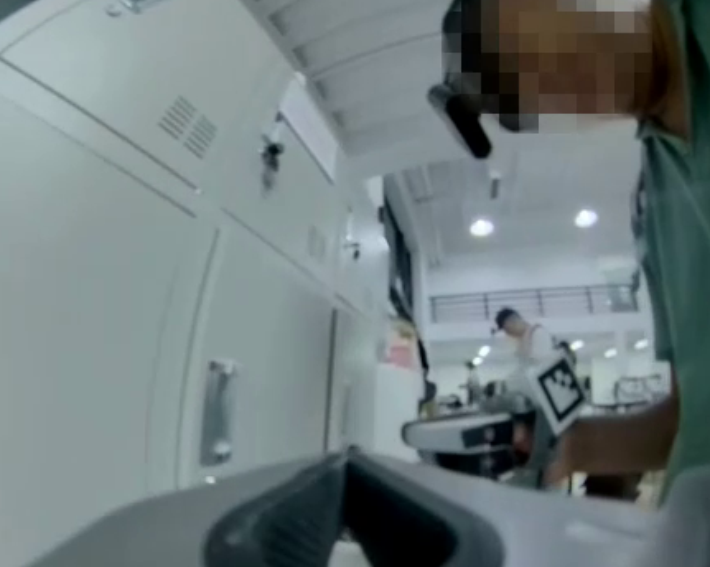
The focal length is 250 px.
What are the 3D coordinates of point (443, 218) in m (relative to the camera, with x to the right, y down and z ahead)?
(2.133, -1.611, 5.945)

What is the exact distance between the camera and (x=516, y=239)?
20.200 feet

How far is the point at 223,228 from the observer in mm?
271

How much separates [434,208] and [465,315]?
2834 mm

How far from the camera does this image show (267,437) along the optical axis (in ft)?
0.883

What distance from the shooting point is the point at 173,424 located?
6.67 inches

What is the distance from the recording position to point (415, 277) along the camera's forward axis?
6279 millimetres

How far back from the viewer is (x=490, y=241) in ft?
21.139

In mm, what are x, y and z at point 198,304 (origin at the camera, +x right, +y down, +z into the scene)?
(-157, 16, 225)

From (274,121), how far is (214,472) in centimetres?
51.5

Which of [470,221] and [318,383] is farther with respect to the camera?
[470,221]

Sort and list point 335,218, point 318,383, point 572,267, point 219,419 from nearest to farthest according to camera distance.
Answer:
point 219,419 < point 318,383 < point 335,218 < point 572,267

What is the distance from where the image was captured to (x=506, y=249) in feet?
21.174

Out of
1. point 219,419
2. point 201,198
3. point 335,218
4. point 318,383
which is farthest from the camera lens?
point 335,218

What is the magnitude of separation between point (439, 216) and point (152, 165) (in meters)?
6.316

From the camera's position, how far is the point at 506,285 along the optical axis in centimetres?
611.4

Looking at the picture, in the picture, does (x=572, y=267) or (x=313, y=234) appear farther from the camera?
(x=572, y=267)

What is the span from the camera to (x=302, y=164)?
46.3 cm

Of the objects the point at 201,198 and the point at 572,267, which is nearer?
the point at 201,198

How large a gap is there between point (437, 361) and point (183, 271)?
6715 mm

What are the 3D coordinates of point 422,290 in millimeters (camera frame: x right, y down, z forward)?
(1671, 159, 6114)

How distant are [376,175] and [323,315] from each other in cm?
153.3

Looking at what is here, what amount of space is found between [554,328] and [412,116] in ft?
20.672
